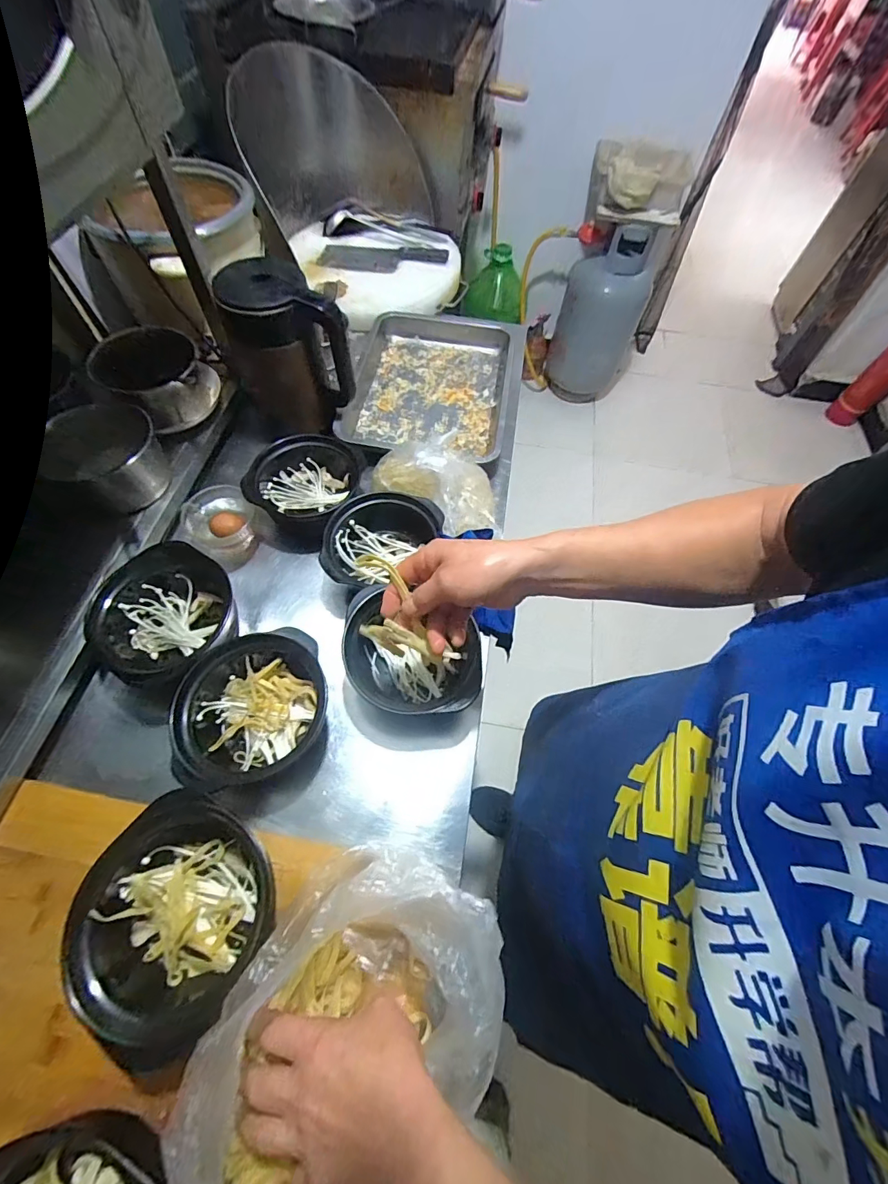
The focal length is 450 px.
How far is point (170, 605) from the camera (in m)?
0.553
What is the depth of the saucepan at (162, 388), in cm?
71.2
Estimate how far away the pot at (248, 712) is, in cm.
54.5
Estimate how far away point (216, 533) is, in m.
0.658
